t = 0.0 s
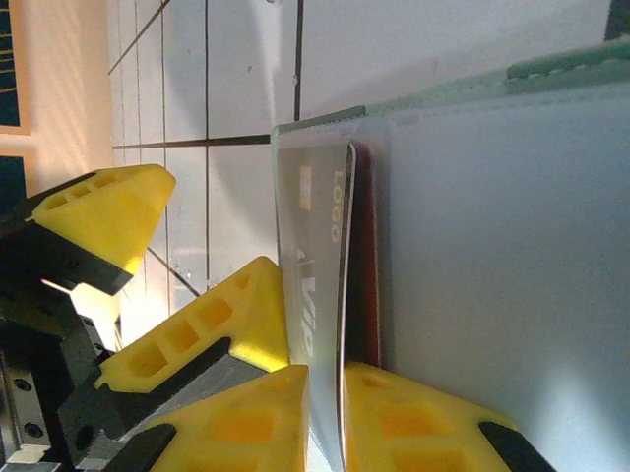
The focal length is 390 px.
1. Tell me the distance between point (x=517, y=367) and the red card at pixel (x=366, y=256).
4.3 centimetres.
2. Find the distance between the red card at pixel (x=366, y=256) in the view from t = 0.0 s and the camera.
10.3 centimetres.
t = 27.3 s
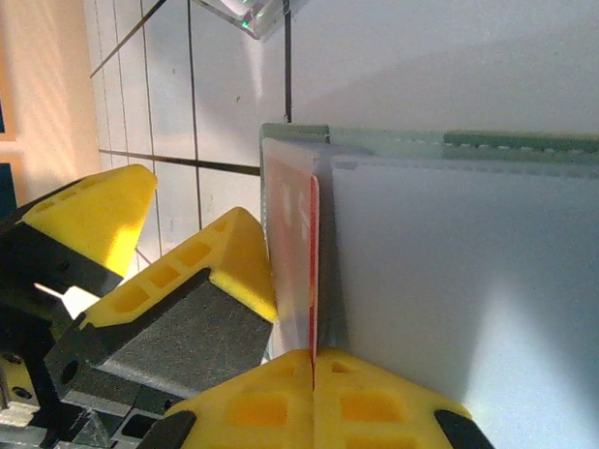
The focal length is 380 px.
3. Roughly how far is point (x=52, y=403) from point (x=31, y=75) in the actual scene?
61.3 centimetres.
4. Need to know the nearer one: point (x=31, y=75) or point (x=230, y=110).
Point (x=230, y=110).
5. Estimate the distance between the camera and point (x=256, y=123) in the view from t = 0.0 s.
17.2 centimetres.
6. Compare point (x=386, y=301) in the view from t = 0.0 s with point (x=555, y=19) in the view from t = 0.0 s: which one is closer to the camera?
Point (x=555, y=19) in the view from t = 0.0 s.
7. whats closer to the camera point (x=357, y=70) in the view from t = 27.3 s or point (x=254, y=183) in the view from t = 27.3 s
Point (x=357, y=70) in the view from t = 27.3 s.
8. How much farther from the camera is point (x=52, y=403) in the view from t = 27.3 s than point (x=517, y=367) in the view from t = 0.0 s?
4.6 centimetres.
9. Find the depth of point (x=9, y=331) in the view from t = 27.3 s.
14.1 centimetres.
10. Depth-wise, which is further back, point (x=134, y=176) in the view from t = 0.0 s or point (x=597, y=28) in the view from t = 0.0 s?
Point (x=134, y=176) in the view from t = 0.0 s.
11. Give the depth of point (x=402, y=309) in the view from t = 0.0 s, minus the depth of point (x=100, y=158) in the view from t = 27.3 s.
-45.8 centimetres.
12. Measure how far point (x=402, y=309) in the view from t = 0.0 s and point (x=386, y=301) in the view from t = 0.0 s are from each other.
0.6 centimetres.
